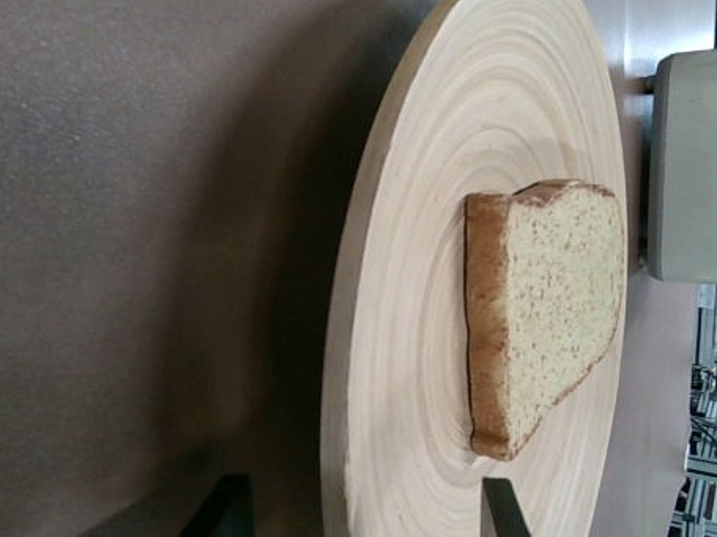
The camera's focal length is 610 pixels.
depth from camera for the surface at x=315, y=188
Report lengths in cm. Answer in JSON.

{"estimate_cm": 19.3}

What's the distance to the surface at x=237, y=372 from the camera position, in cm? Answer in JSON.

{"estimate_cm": 16.9}

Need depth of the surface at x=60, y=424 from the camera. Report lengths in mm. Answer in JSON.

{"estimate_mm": 129}

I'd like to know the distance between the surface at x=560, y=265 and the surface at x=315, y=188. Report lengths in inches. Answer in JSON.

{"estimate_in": 5.5}

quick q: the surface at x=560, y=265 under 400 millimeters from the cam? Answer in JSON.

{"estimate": true}

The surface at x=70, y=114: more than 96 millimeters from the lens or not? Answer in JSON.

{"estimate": true}

